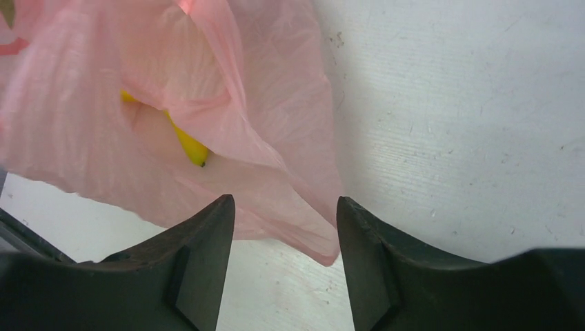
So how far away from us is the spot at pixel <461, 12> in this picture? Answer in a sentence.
From the lens, the spot at pixel <461, 12> is about 24.6 centimeters away.
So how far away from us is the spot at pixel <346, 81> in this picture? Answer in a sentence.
From the lens, the spot at pixel <346, 81> is about 28.0 centimeters away.
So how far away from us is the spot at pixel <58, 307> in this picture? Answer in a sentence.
From the lens, the spot at pixel <58, 307> is about 4.1 centimeters away.
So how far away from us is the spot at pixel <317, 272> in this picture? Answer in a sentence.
From the lens, the spot at pixel <317, 272> is about 27.2 centimeters away.
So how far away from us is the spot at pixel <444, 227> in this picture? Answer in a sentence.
From the lens, the spot at pixel <444, 227> is about 23.5 centimeters away.
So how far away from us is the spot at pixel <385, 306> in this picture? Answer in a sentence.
From the lens, the spot at pixel <385, 306> is about 7.6 centimeters away.
